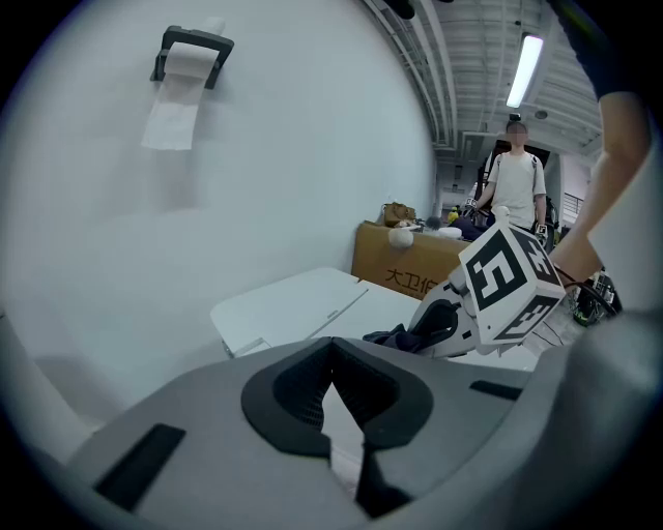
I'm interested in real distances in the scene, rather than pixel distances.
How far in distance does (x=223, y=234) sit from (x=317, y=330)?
1.123ft

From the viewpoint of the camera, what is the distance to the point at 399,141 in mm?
1115

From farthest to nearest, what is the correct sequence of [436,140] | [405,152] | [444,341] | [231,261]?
1. [436,140]
2. [405,152]
3. [231,261]
4. [444,341]

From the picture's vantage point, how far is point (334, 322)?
11.05 inches

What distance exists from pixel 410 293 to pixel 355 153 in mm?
756

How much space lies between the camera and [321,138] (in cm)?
52.3

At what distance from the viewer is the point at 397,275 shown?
2.403 feet

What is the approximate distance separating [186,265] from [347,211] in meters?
0.682

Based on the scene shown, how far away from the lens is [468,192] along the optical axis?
307.8 centimetres

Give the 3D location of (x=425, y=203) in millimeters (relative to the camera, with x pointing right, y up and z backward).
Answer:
(1656, 1051, -2428)

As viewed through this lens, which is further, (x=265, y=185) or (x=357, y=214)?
(x=357, y=214)

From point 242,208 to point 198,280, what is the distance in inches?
8.90

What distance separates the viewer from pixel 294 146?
45.2 centimetres

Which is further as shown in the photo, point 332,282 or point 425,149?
point 425,149

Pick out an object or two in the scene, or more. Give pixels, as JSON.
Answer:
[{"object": "paper holder", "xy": [212, 39]}]

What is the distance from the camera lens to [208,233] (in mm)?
333

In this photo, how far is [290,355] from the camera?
7.8 centimetres

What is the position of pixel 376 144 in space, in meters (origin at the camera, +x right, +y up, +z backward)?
(0.287, 0.756, -0.837)
